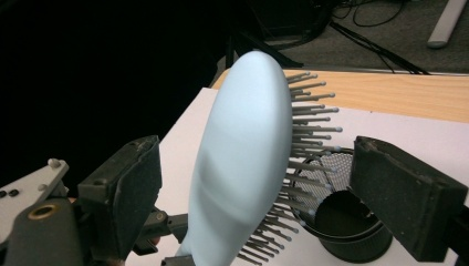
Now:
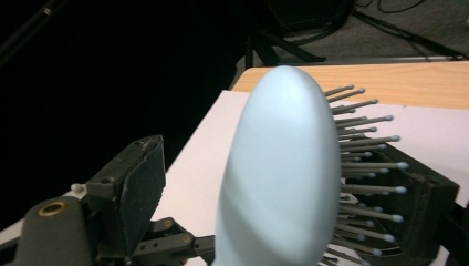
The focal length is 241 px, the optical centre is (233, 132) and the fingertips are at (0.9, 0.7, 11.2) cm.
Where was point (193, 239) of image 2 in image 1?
[166, 217]
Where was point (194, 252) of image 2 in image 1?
[167, 228]
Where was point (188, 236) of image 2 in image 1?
[162, 214]
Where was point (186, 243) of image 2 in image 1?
[160, 220]
